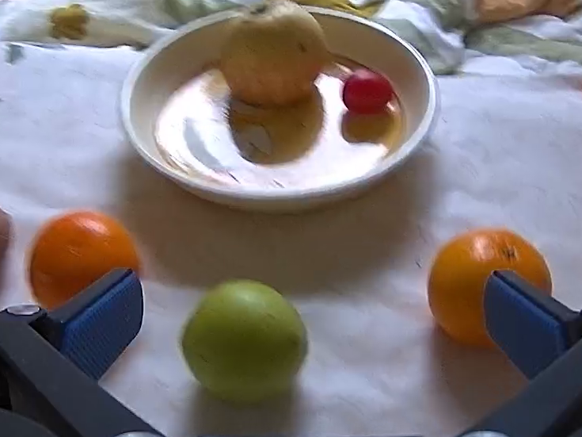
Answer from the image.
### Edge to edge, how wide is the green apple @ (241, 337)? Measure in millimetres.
I'd put it at 48 mm.

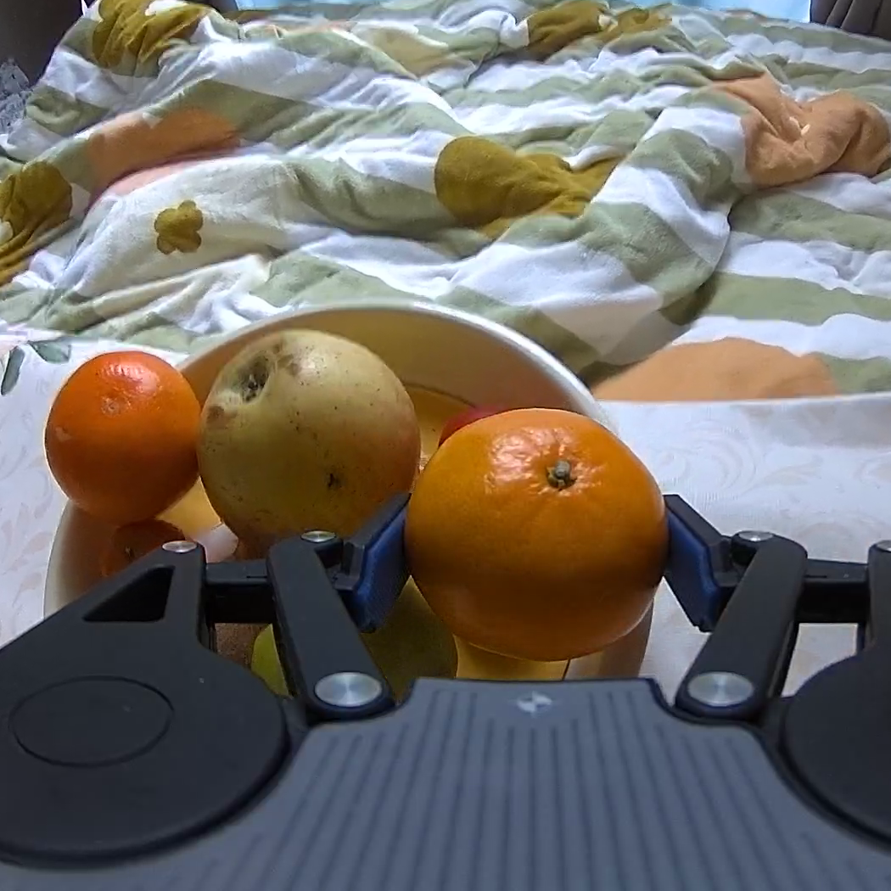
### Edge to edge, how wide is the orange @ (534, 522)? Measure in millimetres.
I'd put it at 49 mm.

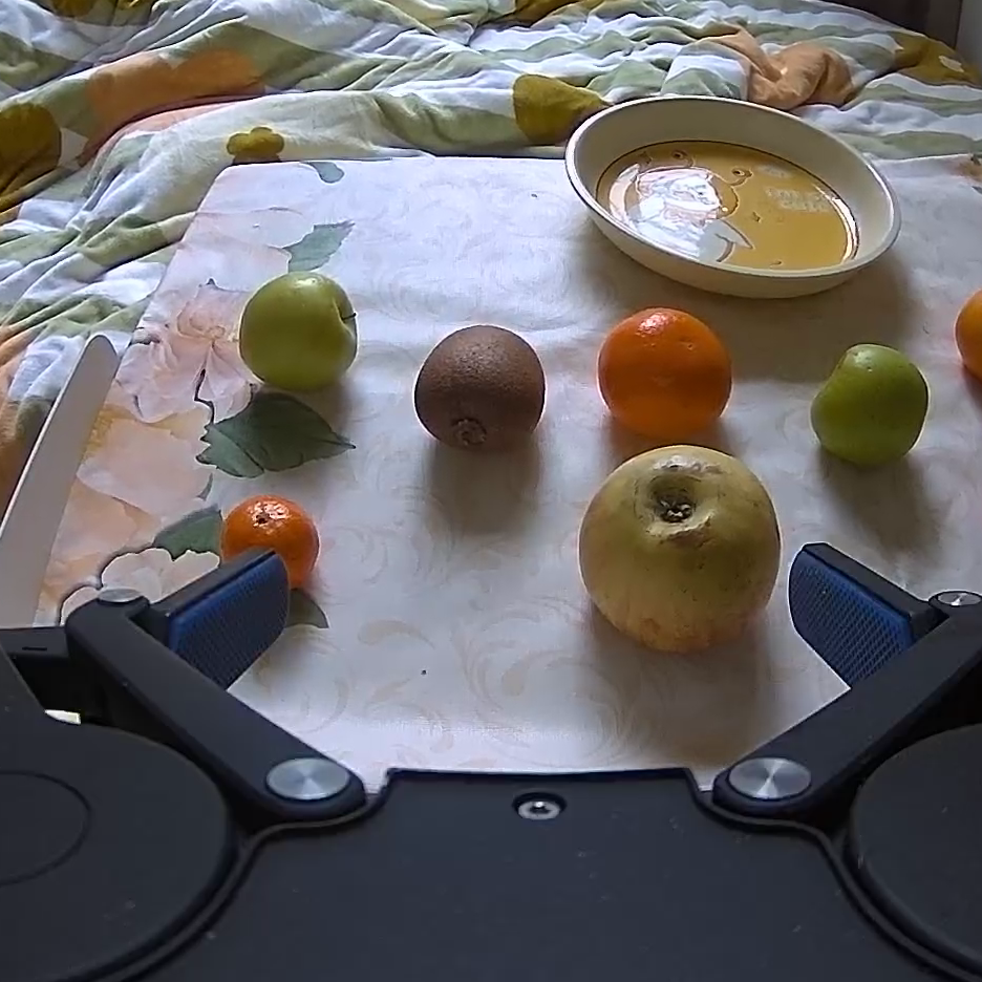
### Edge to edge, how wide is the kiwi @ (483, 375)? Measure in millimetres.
I'd put it at 53 mm.

